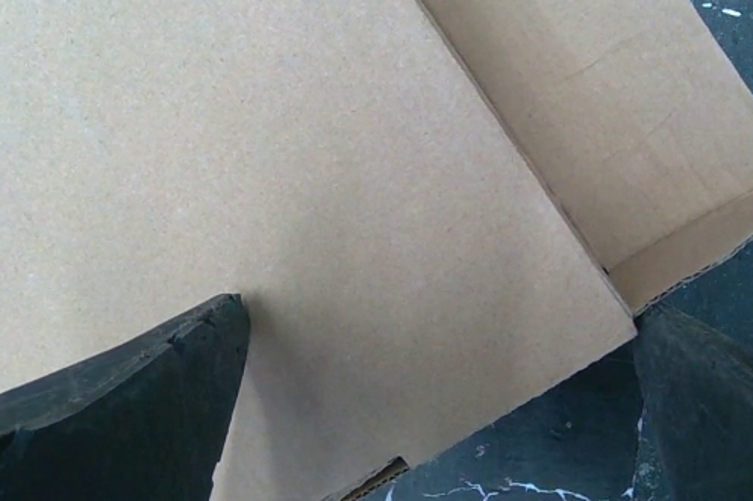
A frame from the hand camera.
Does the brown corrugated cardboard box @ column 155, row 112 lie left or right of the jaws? Left.
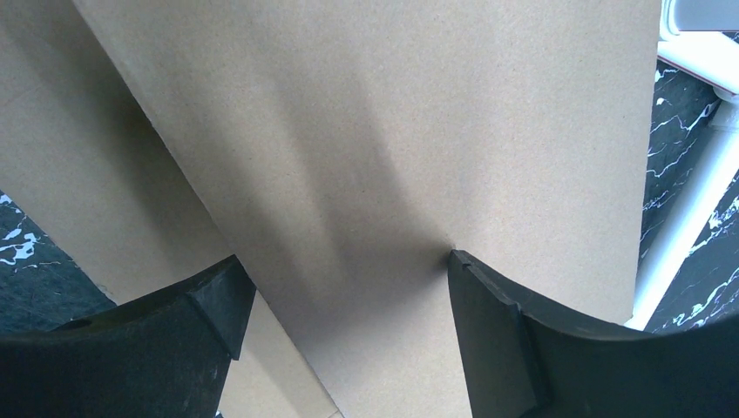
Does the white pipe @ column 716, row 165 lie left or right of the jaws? Right.
